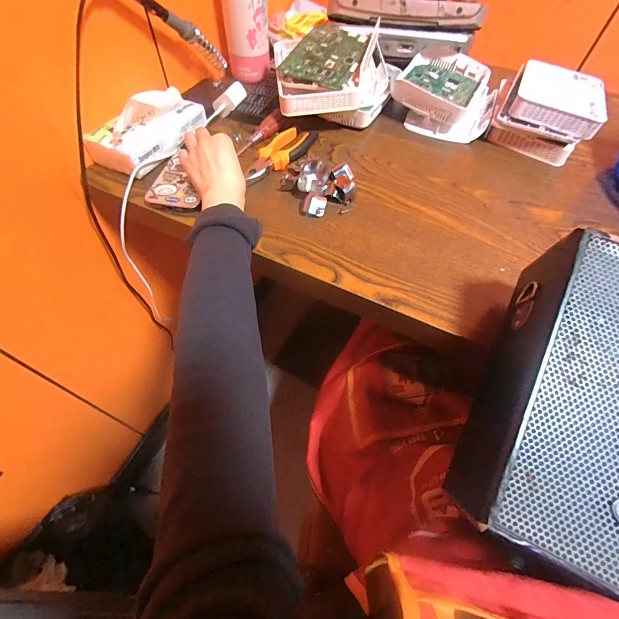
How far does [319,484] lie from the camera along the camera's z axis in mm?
502

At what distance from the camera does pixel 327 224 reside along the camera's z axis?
410mm

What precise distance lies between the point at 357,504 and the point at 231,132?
1.823ft

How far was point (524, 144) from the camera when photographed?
50.1 centimetres

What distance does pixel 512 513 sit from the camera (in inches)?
8.25

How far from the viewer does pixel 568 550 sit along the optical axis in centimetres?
20.1

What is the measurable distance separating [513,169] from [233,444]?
53.6 centimetres

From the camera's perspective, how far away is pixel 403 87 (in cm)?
50.7

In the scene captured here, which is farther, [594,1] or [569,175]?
[594,1]

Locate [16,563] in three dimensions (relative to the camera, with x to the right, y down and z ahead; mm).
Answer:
(-550, 477, 615)

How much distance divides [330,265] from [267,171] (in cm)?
17.9

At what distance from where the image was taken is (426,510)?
325 millimetres

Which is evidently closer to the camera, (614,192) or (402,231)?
(402,231)

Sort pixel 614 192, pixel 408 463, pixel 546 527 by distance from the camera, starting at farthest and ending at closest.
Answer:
pixel 614 192
pixel 408 463
pixel 546 527

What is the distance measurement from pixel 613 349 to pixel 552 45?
69.6 centimetres

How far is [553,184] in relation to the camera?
0.472 meters

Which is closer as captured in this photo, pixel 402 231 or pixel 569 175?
pixel 402 231

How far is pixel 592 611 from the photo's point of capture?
17.9cm

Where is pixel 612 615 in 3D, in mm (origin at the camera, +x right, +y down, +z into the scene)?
(166, 167, 179)

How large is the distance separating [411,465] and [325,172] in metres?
0.384

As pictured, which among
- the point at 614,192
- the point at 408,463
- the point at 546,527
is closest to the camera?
the point at 546,527

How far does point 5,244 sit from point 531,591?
2.051ft

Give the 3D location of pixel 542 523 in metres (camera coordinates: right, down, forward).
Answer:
(0.147, 0.135, 0.206)
